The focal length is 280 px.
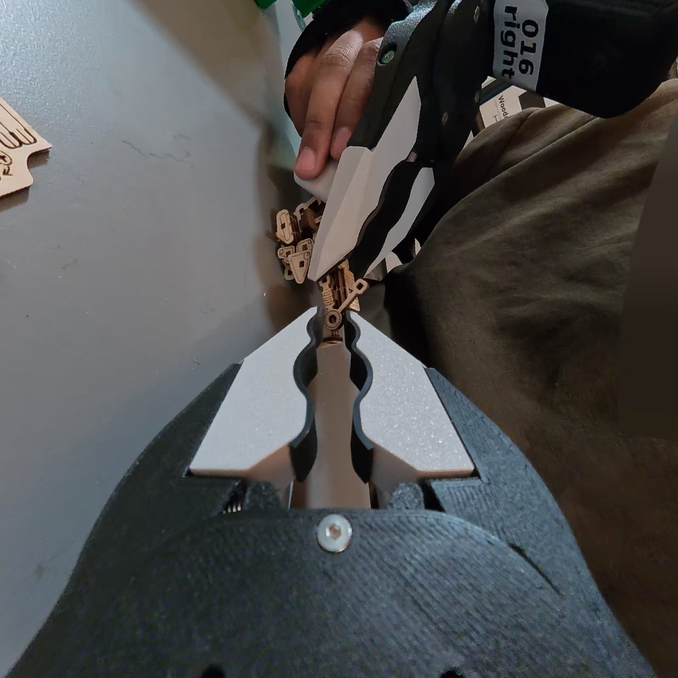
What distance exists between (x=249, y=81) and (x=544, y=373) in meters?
0.306

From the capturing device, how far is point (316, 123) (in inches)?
5.78

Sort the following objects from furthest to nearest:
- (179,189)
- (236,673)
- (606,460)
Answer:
(606,460) > (179,189) > (236,673)

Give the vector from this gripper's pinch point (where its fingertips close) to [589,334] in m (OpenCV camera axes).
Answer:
(0.195, 0.011, 0.069)

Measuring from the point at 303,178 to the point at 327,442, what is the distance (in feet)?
0.505

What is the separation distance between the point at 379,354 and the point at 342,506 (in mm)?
122

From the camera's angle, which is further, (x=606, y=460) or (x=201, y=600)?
(x=606, y=460)

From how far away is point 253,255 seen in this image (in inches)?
6.10

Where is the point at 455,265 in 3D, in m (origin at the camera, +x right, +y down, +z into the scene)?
(0.110, -0.070, 0.268)

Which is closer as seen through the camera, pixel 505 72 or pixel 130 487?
pixel 130 487

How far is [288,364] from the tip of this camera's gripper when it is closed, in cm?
6.4

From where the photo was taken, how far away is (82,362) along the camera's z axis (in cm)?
8.1

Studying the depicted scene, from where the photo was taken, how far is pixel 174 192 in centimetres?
12.1

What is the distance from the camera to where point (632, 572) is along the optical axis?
16.2 centimetres

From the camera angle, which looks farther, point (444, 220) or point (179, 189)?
point (444, 220)

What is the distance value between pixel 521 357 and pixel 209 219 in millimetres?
254

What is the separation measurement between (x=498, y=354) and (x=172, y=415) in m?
0.239

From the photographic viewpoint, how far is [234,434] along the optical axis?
0.237ft

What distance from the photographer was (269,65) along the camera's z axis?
0.224 meters

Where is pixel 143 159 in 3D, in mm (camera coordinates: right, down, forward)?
(-77, -70, 112)

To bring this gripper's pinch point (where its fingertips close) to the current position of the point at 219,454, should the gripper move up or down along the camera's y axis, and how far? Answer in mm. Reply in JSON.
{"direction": "down", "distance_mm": 42}

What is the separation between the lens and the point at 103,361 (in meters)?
0.085

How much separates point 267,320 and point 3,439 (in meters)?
0.102

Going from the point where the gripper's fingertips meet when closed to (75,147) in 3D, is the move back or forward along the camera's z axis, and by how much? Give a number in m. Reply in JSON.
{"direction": "back", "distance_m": 0.061}

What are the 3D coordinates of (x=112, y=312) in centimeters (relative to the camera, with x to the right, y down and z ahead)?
(-7.2, -0.8, 9.0)

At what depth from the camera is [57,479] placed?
7.1 cm

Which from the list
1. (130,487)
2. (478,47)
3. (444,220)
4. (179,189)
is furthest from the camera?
(444,220)
